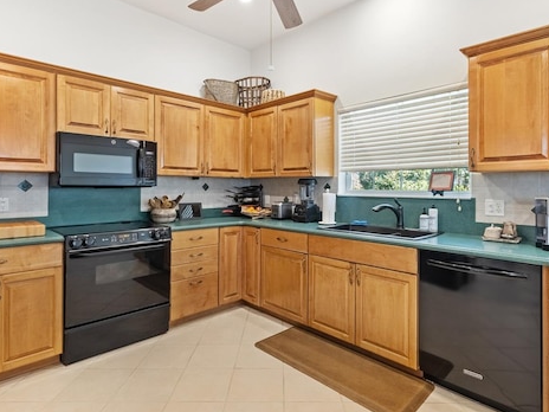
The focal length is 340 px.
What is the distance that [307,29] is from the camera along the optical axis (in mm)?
3671

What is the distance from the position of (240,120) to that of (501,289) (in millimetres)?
3010

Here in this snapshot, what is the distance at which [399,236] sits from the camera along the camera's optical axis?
2614 mm

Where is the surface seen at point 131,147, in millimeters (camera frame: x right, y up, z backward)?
(-1271, 529, -3000)

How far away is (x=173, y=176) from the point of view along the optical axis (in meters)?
3.68

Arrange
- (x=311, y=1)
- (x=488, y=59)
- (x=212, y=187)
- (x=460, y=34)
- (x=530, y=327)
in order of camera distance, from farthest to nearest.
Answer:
1. (x=212, y=187)
2. (x=311, y=1)
3. (x=460, y=34)
4. (x=488, y=59)
5. (x=530, y=327)

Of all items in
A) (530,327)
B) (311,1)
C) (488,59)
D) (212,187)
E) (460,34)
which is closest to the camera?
(530,327)

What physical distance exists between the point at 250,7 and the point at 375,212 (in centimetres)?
241

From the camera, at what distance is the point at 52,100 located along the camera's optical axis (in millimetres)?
2626

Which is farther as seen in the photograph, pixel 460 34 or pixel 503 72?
pixel 460 34

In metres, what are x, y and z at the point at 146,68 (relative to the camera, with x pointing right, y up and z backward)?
(-1.36, 1.46, -3.51)

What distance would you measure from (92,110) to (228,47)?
2063 mm

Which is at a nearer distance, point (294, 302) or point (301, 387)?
point (301, 387)

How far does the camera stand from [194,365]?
98.6 inches

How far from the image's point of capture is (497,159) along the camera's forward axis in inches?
84.0

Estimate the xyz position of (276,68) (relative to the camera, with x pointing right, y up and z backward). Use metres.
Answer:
(0.03, 1.70, -4.06)

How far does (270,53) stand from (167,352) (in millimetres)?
3451

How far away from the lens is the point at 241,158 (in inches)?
155

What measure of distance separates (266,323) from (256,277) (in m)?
0.46

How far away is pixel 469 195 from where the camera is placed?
2.55 m

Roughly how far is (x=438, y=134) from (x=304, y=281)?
168cm

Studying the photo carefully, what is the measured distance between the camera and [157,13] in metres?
3.52
